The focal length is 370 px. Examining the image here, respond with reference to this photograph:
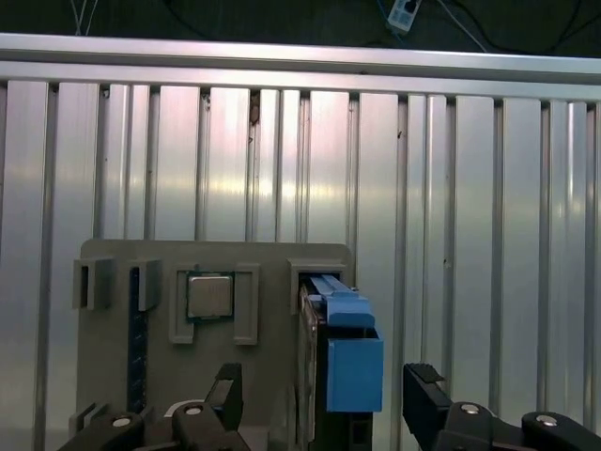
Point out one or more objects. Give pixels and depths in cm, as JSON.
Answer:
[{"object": "processor chip", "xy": [209, 296], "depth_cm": 27.5}, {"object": "disk", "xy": [353, 362], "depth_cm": 13.5}]

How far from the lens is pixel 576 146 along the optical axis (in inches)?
12.07

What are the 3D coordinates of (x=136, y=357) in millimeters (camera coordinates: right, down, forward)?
(-118, 92, 268)

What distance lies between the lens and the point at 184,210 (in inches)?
11.55

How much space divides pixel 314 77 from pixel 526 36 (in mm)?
1247

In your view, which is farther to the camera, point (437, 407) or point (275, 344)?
point (275, 344)

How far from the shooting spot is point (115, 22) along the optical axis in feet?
3.74

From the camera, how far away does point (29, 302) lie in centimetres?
28.8

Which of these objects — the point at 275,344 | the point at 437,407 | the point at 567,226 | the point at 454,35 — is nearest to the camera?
the point at 437,407

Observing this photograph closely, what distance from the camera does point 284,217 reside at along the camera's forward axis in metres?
0.30

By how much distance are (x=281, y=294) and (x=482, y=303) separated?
0.16 metres

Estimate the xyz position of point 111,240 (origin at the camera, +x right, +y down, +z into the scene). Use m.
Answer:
(-0.144, 0.007, 0.285)

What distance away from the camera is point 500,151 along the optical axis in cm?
30.6

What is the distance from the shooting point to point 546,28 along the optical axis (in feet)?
3.90

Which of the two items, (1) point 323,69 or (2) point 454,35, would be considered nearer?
(1) point 323,69

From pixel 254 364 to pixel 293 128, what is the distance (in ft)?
0.61

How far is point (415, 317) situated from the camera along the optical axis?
0.981ft

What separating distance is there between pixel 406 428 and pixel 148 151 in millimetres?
304
